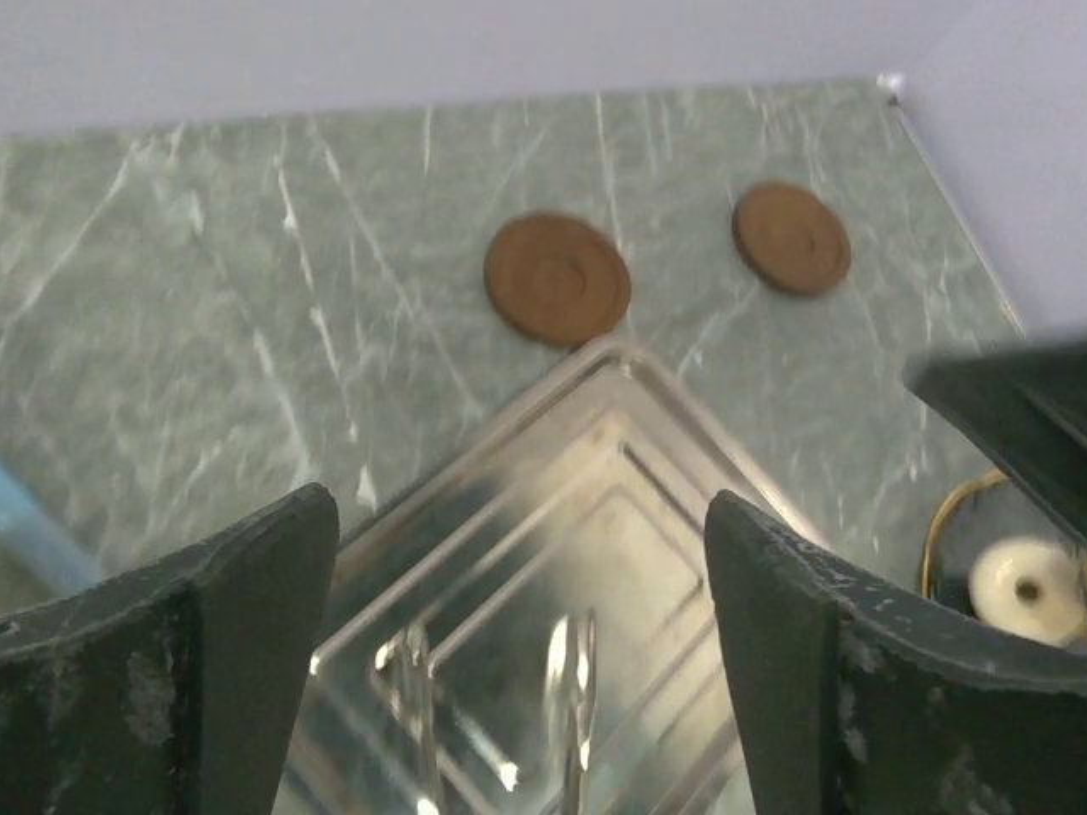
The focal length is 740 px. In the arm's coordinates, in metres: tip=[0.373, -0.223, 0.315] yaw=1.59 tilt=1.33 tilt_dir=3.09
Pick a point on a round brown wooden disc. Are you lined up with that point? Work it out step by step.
Round brown wooden disc: pixel (557, 279)
Where the gripper would land if lowered straight down: (389, 658)
Error right in the image: about 0.095 m
Error up in the image: about 0.266 m
Image right, in the arm's axes = (cos(yaw), sin(yaw)) = (cos(1.59), sin(1.59)) = (-0.019, 1.000)
Image up, in the arm's axes = (-sin(yaw), cos(yaw)) = (-1.000, -0.019)
Move = error right * image right + error up * image up = 0.095 * (-0.019, 1.000) + 0.266 * (-1.000, -0.019) = (-0.268, 0.090) m
Goal = tip + move = (0.373, -0.223) + (-0.268, 0.090) = (0.105, -0.133) m
Distance to move = sqrt((-0.268)^2 + 0.090^2) = 0.283 m
Lined up (within 0.02 m)? 0.283 >= 0.02, so no
